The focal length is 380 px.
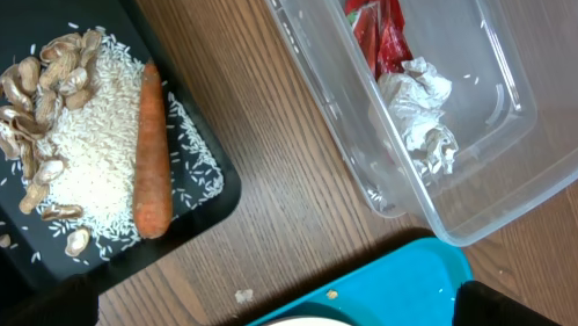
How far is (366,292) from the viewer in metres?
0.348

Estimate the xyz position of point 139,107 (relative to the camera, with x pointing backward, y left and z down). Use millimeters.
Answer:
(-270, 109, -40)

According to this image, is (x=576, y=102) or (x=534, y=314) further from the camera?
(x=576, y=102)

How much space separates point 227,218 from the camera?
310 mm

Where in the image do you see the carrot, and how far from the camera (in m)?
(146, 151), 0.266 m

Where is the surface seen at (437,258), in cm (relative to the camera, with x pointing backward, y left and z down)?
(-36.1, -14.1, 9.0)

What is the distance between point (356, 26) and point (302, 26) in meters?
0.042

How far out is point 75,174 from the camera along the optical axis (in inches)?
10.54

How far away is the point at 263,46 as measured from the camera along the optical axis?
11.80 inches

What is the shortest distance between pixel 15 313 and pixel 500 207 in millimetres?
271

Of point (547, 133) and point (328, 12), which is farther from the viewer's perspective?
point (547, 133)

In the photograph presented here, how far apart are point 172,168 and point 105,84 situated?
7.7 centimetres

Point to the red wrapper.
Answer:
(380,28)

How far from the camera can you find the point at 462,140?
1.158ft

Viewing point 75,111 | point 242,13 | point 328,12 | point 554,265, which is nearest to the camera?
point 328,12

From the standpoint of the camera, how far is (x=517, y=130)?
1.180 ft

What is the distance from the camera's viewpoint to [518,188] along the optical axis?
265 millimetres

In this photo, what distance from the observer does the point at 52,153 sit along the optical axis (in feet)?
0.858

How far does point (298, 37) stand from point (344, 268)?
20.5cm
